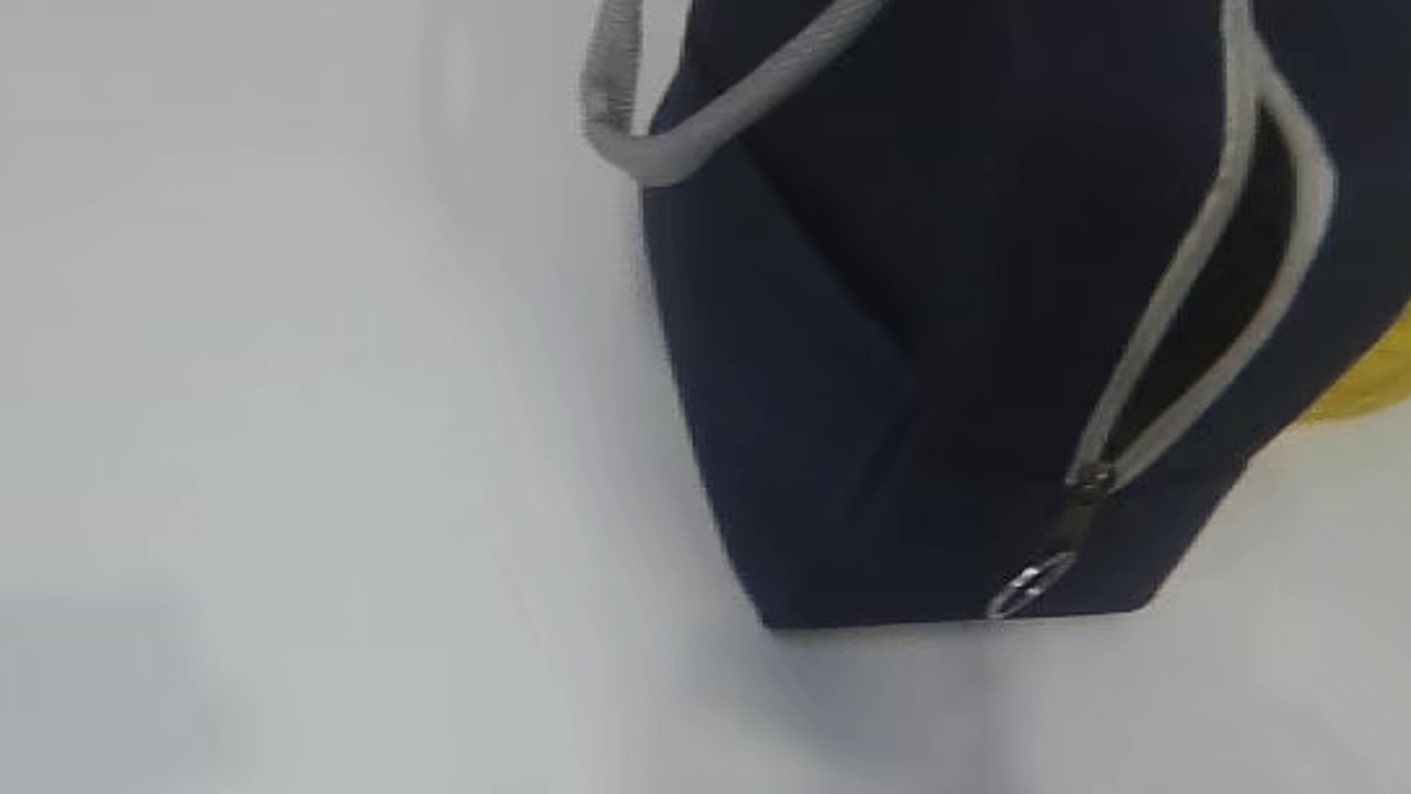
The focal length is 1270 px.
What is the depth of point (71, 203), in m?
0.467
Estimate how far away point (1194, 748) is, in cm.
42.0
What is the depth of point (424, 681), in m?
0.392
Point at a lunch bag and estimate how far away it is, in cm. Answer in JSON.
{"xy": [1012, 276], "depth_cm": 29.9}
